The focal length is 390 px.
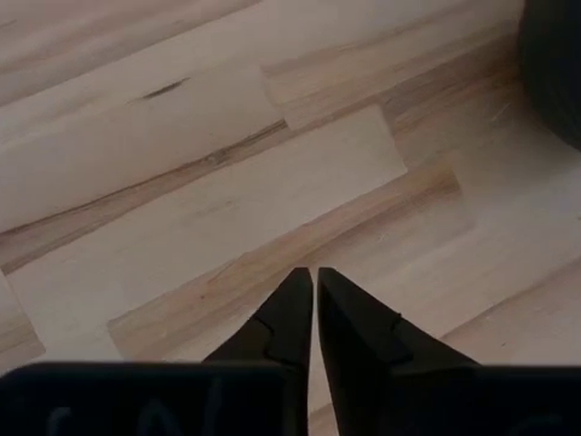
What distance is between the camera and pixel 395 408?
0.054 meters

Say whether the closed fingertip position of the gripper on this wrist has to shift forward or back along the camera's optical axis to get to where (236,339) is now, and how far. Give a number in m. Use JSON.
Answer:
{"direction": "back", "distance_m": 0.044}

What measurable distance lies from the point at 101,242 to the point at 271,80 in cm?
11.7

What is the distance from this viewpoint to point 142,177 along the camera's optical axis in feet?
0.617

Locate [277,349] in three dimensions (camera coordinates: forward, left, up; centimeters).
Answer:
(6.2, 0.2, -2.1)

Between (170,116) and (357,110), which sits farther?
(357,110)

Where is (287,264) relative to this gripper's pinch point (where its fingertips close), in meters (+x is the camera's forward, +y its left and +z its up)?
(0.094, 0.009, -0.004)

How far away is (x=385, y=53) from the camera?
214 millimetres

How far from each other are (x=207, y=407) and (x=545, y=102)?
0.217 metres

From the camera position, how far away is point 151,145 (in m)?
0.189

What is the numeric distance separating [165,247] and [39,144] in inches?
2.94

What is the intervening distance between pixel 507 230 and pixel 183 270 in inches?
7.31

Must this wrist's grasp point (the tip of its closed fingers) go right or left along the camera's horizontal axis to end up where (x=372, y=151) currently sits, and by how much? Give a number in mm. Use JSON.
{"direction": "right", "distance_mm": 37}

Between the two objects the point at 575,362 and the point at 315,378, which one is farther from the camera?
the point at 575,362

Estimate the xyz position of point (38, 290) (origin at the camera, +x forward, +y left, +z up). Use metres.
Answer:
(0.178, 0.118, -0.034)

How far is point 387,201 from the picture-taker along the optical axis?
0.215 metres

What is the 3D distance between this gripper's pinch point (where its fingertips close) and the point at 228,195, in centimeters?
10.1

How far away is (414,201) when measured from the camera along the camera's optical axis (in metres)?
0.219

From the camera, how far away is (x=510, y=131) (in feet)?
0.759

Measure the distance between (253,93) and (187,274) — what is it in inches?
3.81

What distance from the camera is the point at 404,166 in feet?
0.713

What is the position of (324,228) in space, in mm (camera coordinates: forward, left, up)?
(208, -18, -6)

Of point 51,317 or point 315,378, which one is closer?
point 51,317

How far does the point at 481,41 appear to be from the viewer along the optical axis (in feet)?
0.744

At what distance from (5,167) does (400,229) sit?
0.648 feet
